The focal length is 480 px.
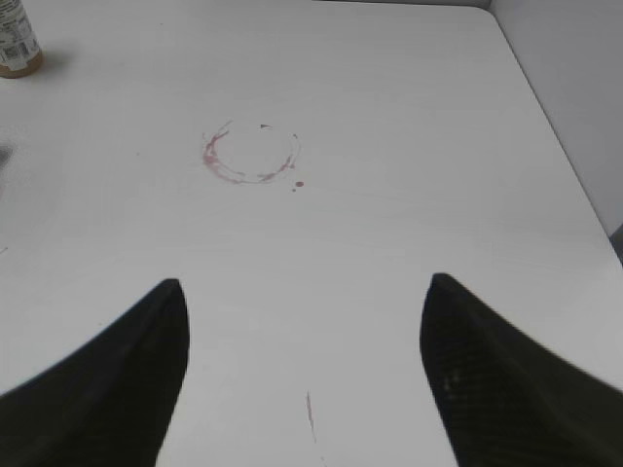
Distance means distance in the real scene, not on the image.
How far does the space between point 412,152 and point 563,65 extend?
184mm

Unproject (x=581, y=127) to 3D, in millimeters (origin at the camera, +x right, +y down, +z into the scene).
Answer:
(257, -84, 462)

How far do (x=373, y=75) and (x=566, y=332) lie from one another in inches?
12.91

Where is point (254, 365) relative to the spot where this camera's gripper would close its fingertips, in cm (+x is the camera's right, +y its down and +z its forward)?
(-3.9, 7.6, 20.4)

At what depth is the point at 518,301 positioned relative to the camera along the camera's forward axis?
14.61 inches

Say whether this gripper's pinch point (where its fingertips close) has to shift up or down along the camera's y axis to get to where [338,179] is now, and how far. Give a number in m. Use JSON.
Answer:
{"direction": "up", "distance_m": 0.058}

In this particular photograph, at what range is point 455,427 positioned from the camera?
0.103 meters

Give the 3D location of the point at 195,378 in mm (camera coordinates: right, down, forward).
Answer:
(-78, 108, 316)

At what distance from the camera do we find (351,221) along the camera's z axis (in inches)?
16.01

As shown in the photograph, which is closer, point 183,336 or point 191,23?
point 183,336

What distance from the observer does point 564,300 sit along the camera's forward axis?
14.76 inches

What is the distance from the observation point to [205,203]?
1.336ft

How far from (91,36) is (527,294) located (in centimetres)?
52.5

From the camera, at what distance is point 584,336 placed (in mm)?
357

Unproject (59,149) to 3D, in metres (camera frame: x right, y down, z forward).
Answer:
(-0.229, -0.060, 0.435)

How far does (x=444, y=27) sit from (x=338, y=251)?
14.94 inches

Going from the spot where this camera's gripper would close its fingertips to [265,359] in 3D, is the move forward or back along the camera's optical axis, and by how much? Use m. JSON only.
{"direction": "forward", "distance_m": 0.207}

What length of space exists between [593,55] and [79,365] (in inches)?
19.79

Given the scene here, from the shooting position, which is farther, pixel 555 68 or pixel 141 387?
pixel 555 68

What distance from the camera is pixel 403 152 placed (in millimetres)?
465

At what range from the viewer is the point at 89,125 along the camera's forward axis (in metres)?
0.456

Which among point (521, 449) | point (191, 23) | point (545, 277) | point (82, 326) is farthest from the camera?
point (191, 23)

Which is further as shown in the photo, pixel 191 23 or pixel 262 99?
pixel 191 23

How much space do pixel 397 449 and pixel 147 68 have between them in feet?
1.442

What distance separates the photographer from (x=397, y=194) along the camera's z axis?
430 mm

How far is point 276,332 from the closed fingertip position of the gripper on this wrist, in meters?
0.228

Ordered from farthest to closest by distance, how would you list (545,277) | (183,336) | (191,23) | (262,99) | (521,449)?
(191,23), (262,99), (545,277), (183,336), (521,449)
